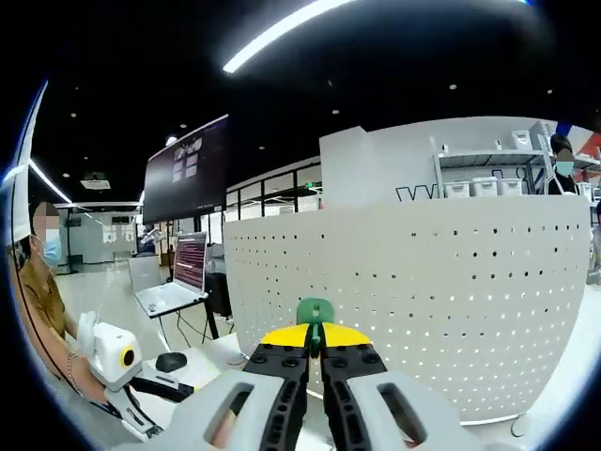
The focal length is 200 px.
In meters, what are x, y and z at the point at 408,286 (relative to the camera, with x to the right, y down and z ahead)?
(0.119, 0.067, 0.216)

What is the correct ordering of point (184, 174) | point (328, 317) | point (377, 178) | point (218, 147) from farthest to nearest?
point (377, 178)
point (184, 174)
point (218, 147)
point (328, 317)

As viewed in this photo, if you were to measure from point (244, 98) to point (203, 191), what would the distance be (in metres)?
2.317

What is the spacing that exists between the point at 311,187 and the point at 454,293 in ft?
12.290

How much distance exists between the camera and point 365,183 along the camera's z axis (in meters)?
2.638

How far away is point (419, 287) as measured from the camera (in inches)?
8.20

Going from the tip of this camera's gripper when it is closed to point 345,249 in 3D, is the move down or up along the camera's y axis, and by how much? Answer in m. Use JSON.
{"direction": "up", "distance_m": 0.030}

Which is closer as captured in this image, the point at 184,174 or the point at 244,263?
the point at 244,263

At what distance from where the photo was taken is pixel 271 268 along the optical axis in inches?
14.00

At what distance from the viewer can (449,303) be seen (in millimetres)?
184

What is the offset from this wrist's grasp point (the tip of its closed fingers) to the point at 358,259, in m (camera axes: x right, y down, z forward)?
(0.050, -0.017, 0.128)

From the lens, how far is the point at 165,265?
3.853 metres

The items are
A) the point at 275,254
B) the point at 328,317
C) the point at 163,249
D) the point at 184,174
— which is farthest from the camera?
the point at 163,249

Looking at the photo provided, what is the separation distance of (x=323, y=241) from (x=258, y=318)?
24.5 centimetres

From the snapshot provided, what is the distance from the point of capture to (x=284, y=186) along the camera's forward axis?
4.277 metres

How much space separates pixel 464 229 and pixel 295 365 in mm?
217

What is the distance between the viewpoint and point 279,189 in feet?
14.306

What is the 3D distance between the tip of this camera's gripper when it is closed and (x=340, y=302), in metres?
0.157

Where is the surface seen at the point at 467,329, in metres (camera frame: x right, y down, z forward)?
(0.192, 0.121, 0.166)

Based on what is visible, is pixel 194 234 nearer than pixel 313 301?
No

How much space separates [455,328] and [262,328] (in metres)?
0.368

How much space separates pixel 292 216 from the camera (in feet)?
1.049

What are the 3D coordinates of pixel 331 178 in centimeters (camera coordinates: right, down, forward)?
(29.1, -78.3, 291.5)

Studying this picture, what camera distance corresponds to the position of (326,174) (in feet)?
9.708

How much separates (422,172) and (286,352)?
9.197 ft

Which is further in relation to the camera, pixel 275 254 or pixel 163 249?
pixel 163 249

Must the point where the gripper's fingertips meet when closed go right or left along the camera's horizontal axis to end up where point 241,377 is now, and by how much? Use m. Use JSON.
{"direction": "left", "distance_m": 0.035}
